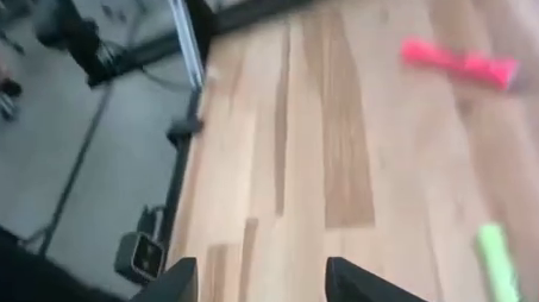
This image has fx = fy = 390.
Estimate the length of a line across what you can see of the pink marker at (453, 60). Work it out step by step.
Physical span ≈ 11.6 cm
Endpoints: (403, 48), (512, 75)
Span in pixels = √((512 − 403)² + (75 − 48)²) = 112 px
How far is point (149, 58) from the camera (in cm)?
71.3
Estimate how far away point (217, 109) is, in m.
0.558
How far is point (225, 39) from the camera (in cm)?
65.6
